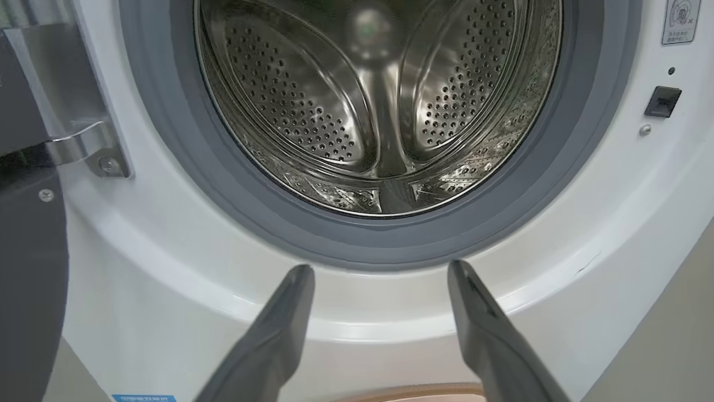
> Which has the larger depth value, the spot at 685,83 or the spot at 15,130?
The spot at 685,83.
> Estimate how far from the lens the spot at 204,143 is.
22.7 centimeters.
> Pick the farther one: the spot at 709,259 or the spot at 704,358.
The spot at 709,259.
